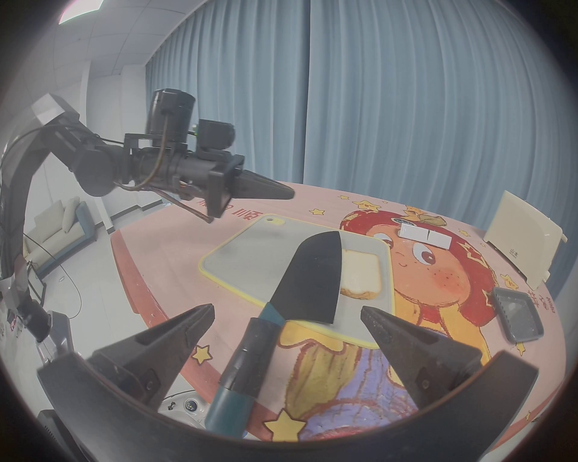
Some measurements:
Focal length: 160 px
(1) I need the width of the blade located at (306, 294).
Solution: around 6.6 centimeters
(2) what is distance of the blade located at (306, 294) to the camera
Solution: around 15.9 centimeters
